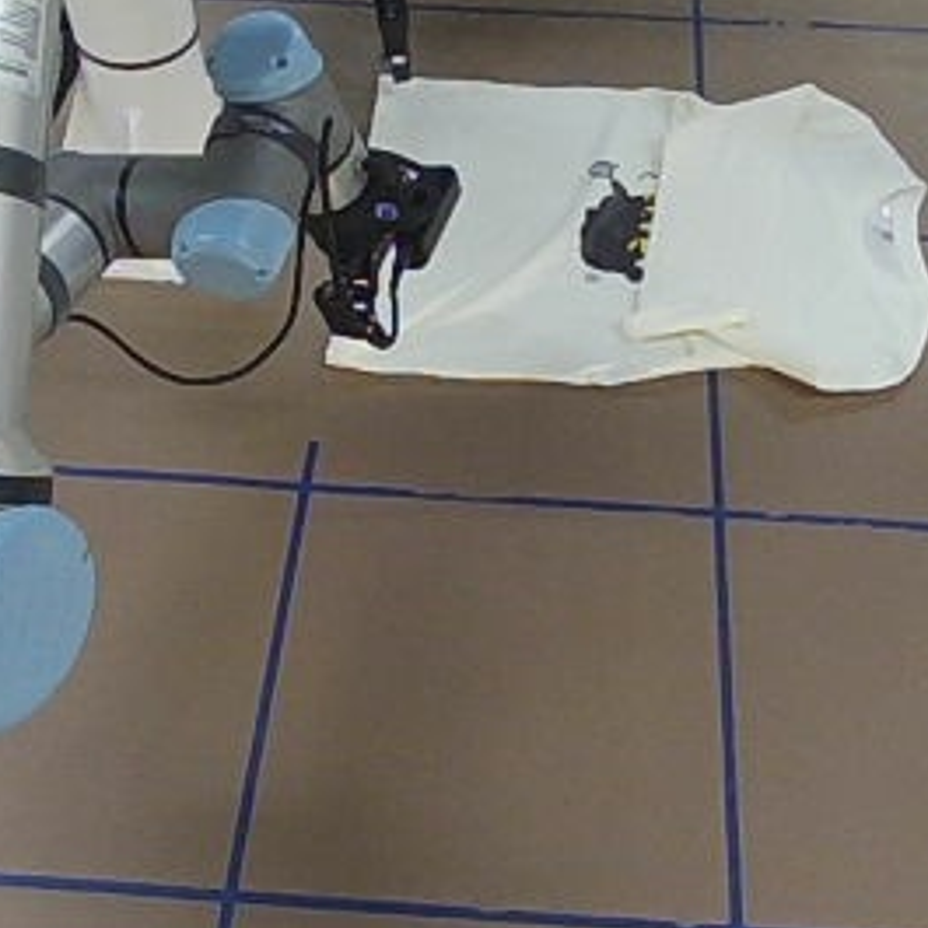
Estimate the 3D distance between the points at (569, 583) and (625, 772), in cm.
19.0
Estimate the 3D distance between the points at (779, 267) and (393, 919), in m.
0.824
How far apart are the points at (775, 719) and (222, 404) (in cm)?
62.2
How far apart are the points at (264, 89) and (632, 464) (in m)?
0.534
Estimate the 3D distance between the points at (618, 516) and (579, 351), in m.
0.208
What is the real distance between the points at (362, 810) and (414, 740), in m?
0.075
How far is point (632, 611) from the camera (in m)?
1.170
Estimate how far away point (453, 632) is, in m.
1.155
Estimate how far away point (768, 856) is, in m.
1.039
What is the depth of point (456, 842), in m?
1.043
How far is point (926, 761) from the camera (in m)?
1.086
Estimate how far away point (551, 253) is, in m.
1.425
